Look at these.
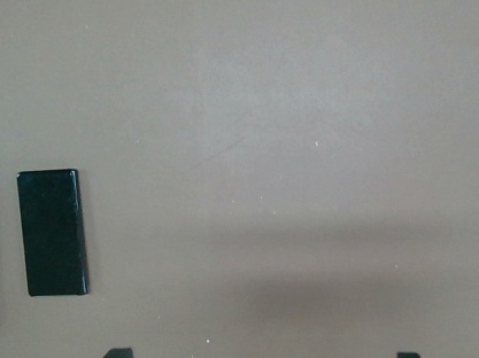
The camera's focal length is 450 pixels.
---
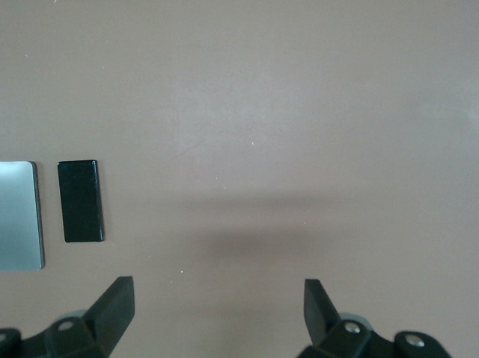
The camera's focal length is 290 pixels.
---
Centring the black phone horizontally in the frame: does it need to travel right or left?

Right

